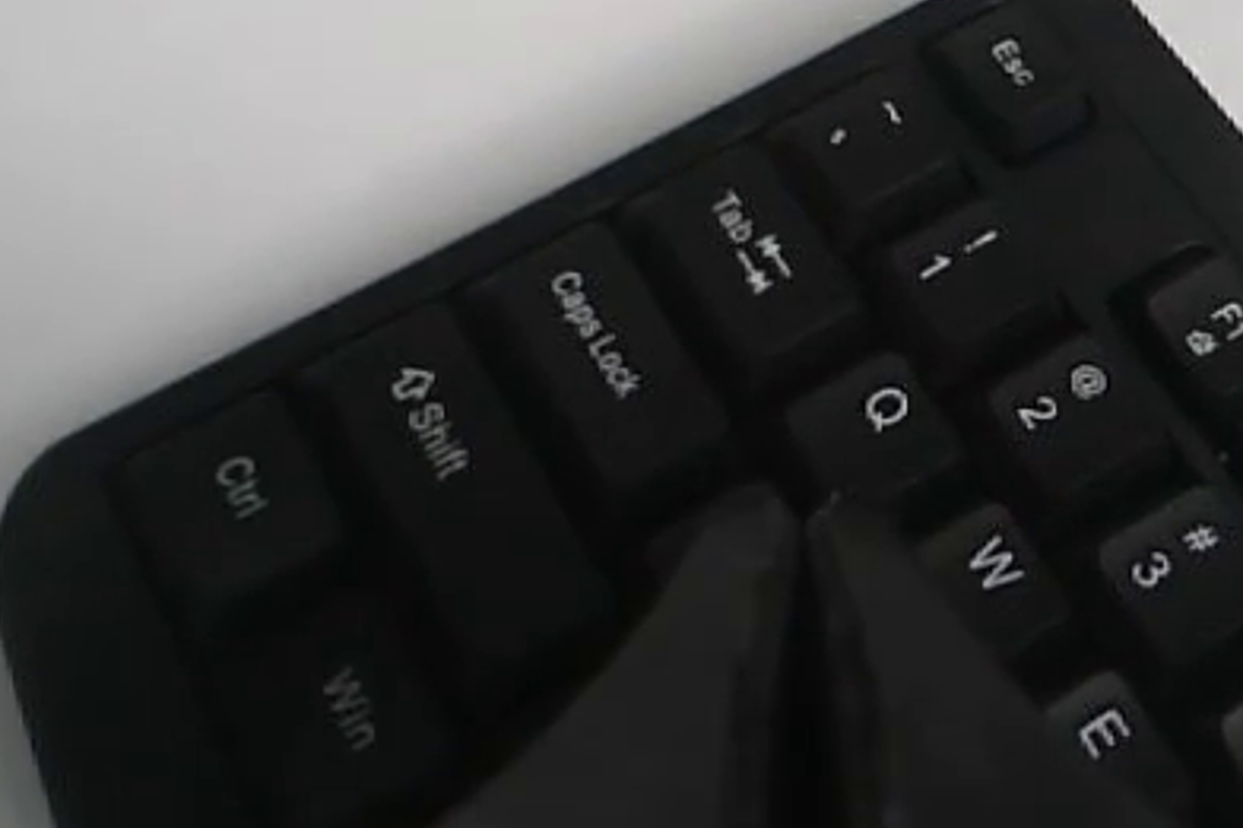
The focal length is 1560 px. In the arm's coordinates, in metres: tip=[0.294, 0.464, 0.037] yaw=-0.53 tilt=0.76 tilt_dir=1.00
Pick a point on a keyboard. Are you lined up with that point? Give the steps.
Keyboard: pixel (975, 274)
Spot straight below the gripper: (764, 763)
Error right in the picture ≈ 0.021 m
Error up in the picture ≈ 0.048 m
Picture right, in the arm's axes = (cos(yaw), sin(yaw)) = (cos(-0.53), sin(-0.53)) = (0.863, -0.506)
Picture up, in the arm's axes = (-sin(yaw), cos(yaw)) = (0.506, 0.863)
Move = error right × picture right + error up × picture up = 0.021 × (0.863, -0.506) + 0.048 × (0.506, 0.863) = (0.042, 0.031) m
New position = tip + move = (0.294, 0.464) + (0.042, 0.031) = (0.336, 0.495) m
Length of the move = √(0.042² + 0.031²) = 0.052 m
Lined up (within 0.02 m)? 0.052 ≥ 0.02, so no
